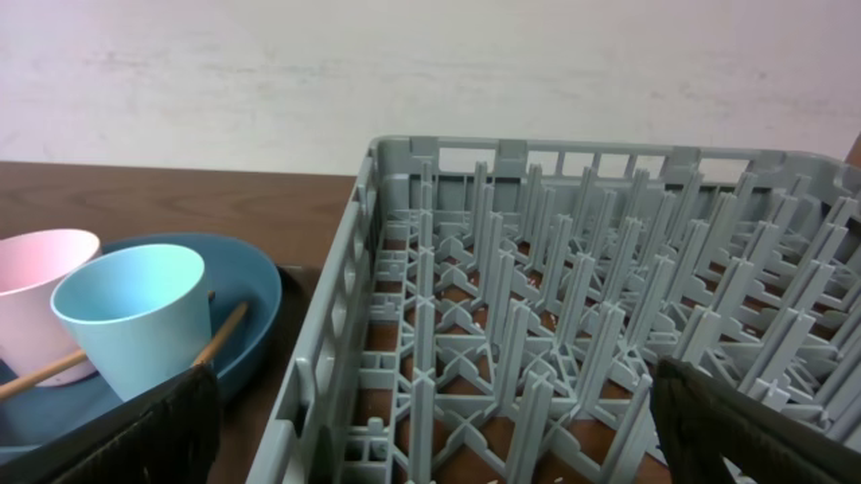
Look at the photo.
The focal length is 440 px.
On the horizontal axis of the image, the gripper is positioned relative to the light-blue cup @ <129, 303> on the right.
From the pink cup @ <43, 254>, the jaws are off to the right as seen in the photo.
